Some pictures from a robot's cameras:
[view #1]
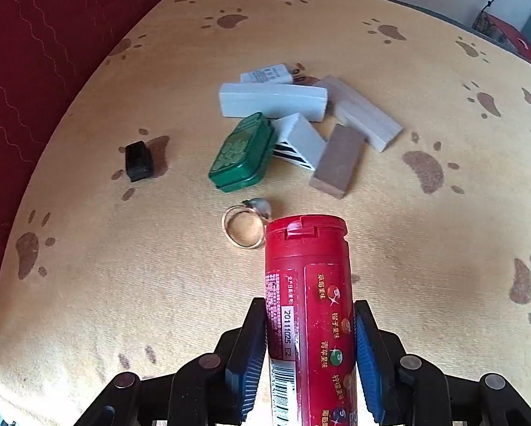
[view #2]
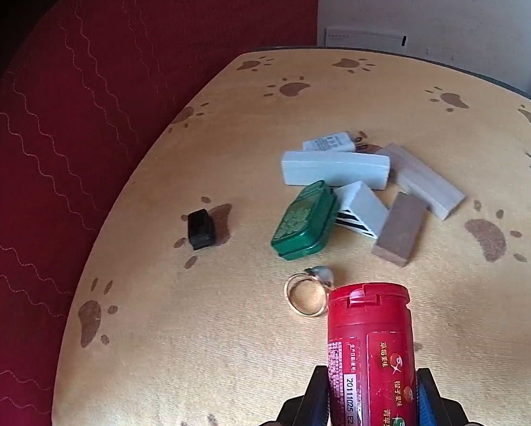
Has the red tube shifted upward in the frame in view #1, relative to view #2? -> Yes
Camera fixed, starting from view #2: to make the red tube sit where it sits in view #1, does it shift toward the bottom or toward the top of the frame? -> Toward the top
